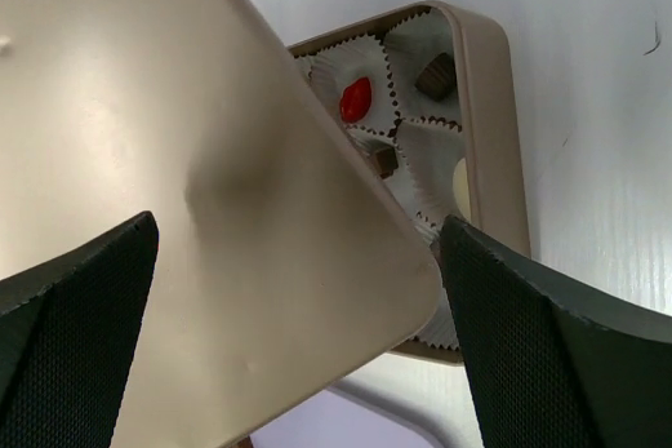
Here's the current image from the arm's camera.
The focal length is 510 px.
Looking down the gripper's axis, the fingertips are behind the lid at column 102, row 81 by 4.0 cm.
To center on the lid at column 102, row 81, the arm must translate left.
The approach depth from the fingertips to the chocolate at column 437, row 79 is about 14.4 cm.
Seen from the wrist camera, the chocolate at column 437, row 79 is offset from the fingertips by 7.8 cm right.
